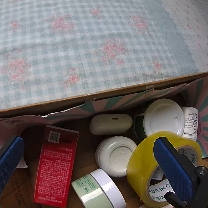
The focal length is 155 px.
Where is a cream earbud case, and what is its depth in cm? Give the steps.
Position in the image: (110, 124)
Edges: (89, 124), (132, 124)
Apparent size = 132 - 89 = 43 px
Actual size ~ 5.7 cm
Depth = focal length * actual size / apparent size = 155 * 5.7 / 43 = 20.5 cm
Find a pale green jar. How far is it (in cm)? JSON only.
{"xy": [102, 195], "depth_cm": 14.0}
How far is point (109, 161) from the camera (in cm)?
17.1
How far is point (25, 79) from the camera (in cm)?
22.9
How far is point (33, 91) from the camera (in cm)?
22.5
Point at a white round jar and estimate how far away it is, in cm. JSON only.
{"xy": [115, 155], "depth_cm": 17.5}
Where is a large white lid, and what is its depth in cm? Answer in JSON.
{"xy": [162, 118], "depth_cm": 18.9}
